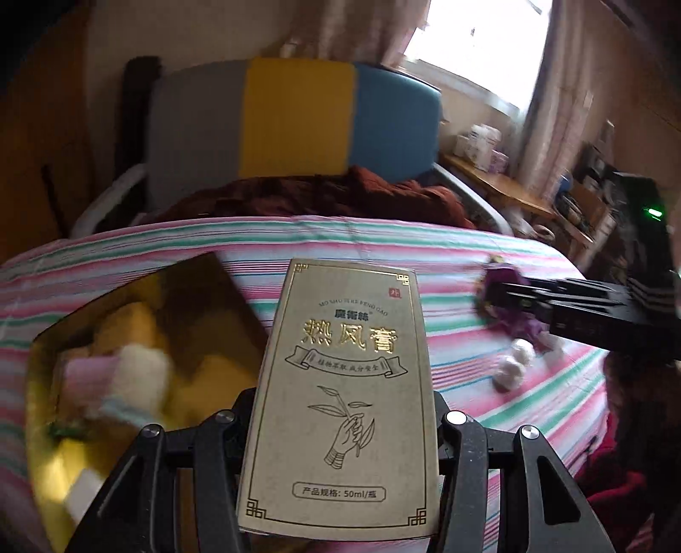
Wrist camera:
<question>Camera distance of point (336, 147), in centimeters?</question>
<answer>The depth is 82.1 cm.</answer>
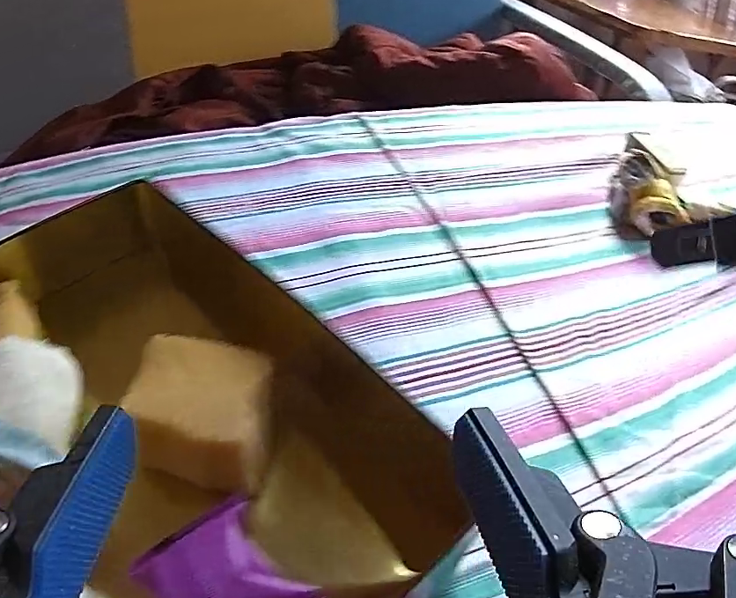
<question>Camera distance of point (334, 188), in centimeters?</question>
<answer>The depth is 41.3 cm.</answer>
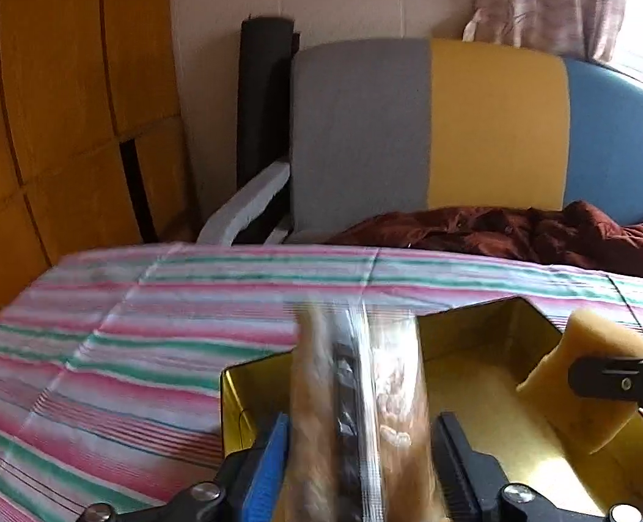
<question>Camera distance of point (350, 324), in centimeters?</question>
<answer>The depth is 12.5 cm.</answer>
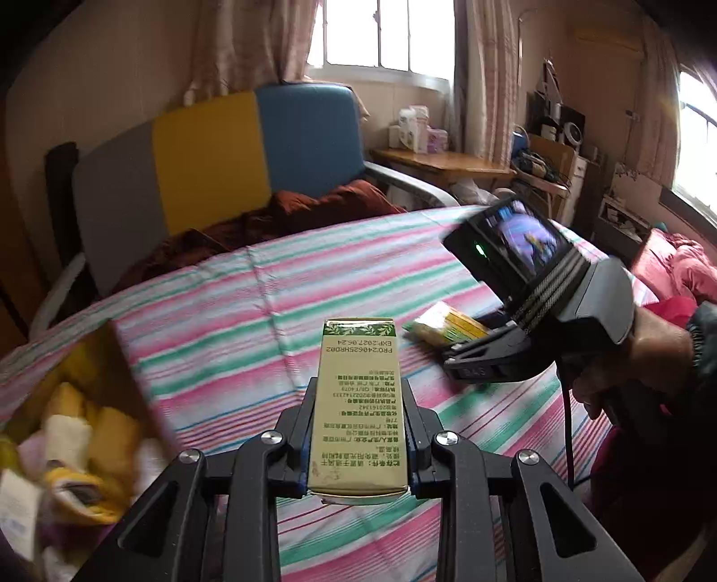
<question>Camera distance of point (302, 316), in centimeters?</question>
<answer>The depth is 31.2 cm.</answer>
